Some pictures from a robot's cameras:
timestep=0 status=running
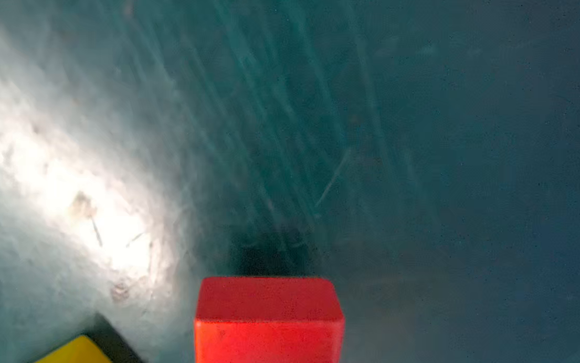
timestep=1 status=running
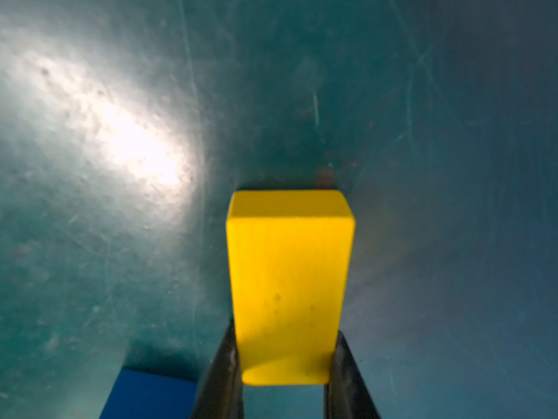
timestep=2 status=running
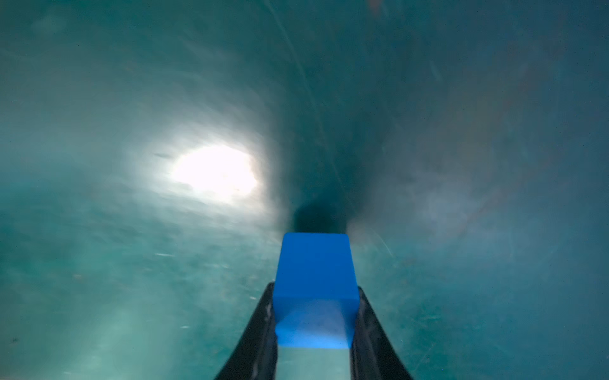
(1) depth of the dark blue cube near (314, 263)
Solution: ~0.079 metres
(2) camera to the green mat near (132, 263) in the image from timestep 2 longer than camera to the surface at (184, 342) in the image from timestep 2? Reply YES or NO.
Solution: NO
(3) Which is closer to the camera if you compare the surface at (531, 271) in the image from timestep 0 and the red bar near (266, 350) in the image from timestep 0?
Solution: The red bar near (266, 350) in the image from timestep 0
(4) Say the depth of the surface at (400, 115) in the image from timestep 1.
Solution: ~0.063 metres
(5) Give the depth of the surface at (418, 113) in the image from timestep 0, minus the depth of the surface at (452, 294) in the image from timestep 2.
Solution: -0.046 metres
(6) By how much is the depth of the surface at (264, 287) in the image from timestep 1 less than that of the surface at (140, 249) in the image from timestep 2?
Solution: 0.042 metres
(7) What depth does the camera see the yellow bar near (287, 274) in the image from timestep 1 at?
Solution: ~0.069 metres
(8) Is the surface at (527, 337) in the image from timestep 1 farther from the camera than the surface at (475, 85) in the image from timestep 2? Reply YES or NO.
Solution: YES
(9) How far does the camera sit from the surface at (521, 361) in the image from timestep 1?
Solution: ~0.112 metres
